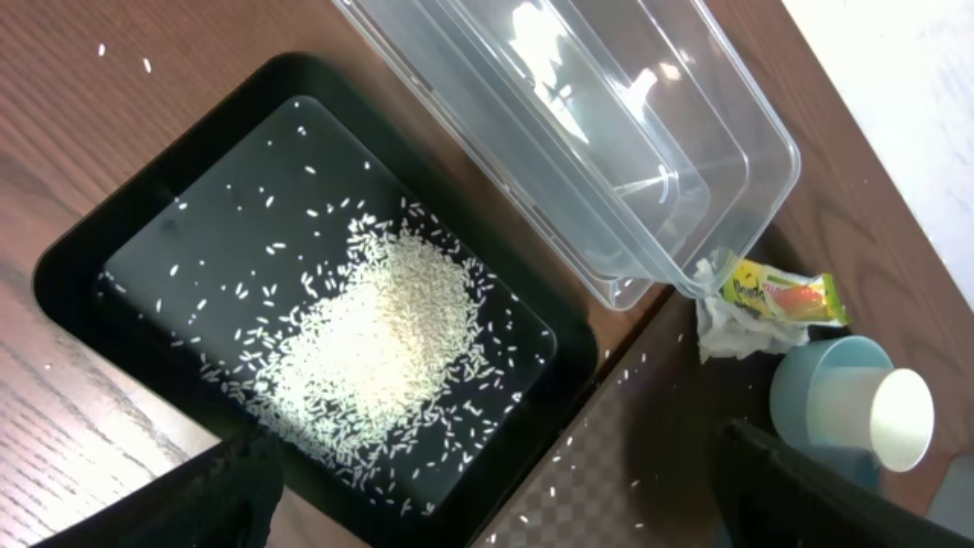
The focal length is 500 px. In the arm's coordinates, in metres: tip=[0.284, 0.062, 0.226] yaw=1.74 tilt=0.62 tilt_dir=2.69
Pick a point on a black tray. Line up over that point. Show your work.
Black tray: at (140, 218)
Spot straight below the gripper: (346, 338)
Gap right in the picture ≈ -0.112 m
Gap up in the picture ≈ 0.068 m
Picture right, in the arm's axes = (cos(yaw), sin(yaw)) = (cos(1.74), sin(1.74)) = (-0.168, 0.986)
Picture up, in the arm's axes = (-sin(yaw), cos(yaw)) = (-0.986, -0.168)
Move = gap right * picture right + gap up * picture up = -0.112 * (-0.168, 0.986) + 0.068 * (-0.986, -0.168) = (-0.048, -0.122) m
Target = tip + move = (0.284, 0.062) + (-0.048, -0.122) = (0.236, -0.060) m
Distance to move = sqrt((-0.048)^2 + (-0.122)^2) = 0.131 m
Already lined up (within 0.02 m)? 0.131 >= 0.02, so no
